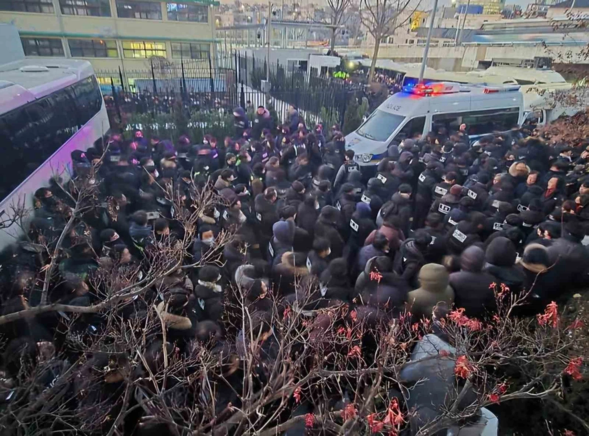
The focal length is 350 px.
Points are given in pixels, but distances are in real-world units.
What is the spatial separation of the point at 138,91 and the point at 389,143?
432 inches

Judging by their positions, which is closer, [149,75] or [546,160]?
[546,160]

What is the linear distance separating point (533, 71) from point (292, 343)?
1595 centimetres

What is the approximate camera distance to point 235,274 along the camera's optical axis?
11.9 ft

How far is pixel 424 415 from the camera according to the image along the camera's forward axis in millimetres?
2486

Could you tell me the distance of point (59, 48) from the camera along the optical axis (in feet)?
65.6

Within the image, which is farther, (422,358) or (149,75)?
(149,75)

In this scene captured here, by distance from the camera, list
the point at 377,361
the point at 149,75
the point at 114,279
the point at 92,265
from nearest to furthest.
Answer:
the point at 377,361, the point at 114,279, the point at 92,265, the point at 149,75

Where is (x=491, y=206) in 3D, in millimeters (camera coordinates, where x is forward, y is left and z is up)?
(5043, -2795, 167)

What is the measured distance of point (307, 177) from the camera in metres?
6.41

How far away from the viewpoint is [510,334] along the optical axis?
10.00 ft

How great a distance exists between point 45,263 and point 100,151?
145 inches

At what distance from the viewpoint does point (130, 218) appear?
15.2ft

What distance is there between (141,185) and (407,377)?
4552 mm

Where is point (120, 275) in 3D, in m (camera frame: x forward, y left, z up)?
(3.19, 1.56, -0.51)

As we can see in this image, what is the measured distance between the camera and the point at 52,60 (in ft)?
31.0

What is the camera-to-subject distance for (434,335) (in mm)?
3072

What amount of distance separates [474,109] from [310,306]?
768 cm

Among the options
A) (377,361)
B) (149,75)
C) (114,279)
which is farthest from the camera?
(149,75)

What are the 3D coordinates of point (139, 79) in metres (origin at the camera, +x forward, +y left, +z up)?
(17.42, 7.60, 6.81)

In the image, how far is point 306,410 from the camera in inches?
107

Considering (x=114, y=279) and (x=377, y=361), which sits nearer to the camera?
(x=377, y=361)

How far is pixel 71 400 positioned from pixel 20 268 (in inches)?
65.9
